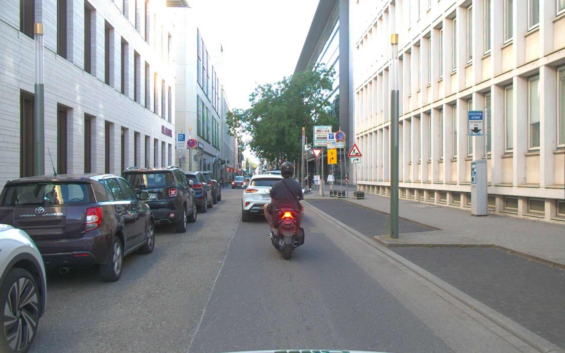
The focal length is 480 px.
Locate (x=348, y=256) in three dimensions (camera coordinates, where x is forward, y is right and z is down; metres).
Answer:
(9.24, 1.19, 1.53)

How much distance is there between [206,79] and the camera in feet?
200

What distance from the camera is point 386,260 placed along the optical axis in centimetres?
887

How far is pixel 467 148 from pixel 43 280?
15.8m

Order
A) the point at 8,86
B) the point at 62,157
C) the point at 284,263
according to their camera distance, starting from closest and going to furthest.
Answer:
1. the point at 284,263
2. the point at 8,86
3. the point at 62,157

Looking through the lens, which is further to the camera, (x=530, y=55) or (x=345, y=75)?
(x=345, y=75)

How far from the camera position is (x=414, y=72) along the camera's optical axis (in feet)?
74.1

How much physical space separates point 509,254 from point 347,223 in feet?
21.7

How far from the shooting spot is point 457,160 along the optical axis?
18.1m

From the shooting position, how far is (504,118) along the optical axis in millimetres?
14772

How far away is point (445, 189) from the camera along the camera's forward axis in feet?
61.6

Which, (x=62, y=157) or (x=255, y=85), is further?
(x=255, y=85)

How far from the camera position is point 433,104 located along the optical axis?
1998 centimetres

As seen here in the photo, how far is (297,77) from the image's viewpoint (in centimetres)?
5389

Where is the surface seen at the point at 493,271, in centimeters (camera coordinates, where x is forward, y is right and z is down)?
(744, 324, 146)

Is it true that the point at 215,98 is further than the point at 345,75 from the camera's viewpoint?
Yes

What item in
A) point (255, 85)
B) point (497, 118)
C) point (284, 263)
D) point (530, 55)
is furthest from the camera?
point (255, 85)

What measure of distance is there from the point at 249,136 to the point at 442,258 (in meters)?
44.7

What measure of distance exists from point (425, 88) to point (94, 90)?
14047mm

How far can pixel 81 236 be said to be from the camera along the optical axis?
633cm

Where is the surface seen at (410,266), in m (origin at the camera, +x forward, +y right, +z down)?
(8.25, 2.13, 1.53)

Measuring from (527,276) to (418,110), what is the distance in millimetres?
15625

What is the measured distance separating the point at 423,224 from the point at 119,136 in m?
14.7
